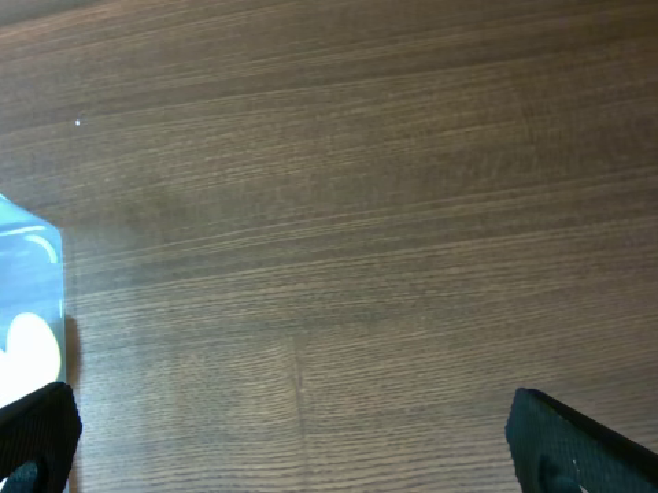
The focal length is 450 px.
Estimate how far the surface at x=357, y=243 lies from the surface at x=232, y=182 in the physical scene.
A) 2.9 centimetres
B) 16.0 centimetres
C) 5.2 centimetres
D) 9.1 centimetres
D)
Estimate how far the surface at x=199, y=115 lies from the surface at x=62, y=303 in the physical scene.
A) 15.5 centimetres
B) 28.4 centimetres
A)
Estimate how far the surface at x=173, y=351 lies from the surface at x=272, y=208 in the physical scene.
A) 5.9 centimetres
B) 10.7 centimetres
B)
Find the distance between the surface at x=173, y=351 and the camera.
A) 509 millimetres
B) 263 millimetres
B)
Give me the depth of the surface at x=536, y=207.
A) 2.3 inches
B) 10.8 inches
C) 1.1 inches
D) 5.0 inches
B)
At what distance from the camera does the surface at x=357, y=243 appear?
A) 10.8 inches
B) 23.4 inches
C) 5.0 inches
A)
